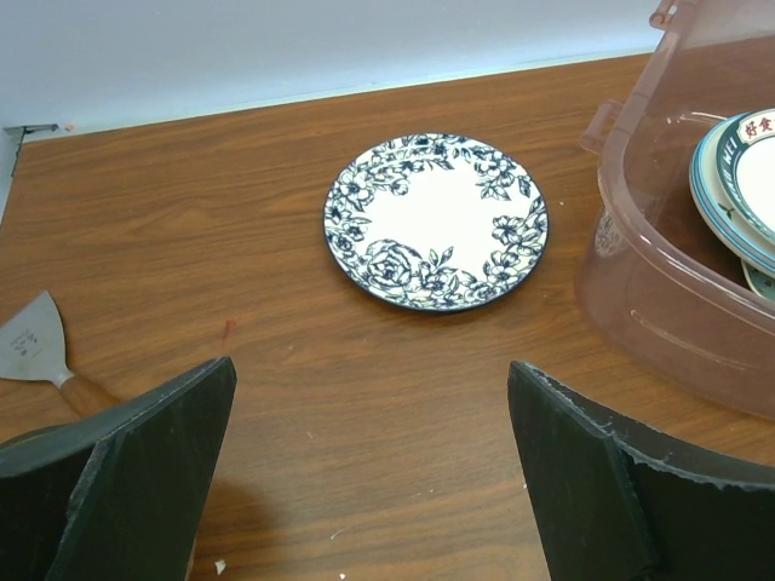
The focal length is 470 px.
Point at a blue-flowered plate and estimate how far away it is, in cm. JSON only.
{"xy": [437, 220], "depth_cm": 46.8}
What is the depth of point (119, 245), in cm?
47.2
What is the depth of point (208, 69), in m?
0.552
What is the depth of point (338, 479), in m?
0.360
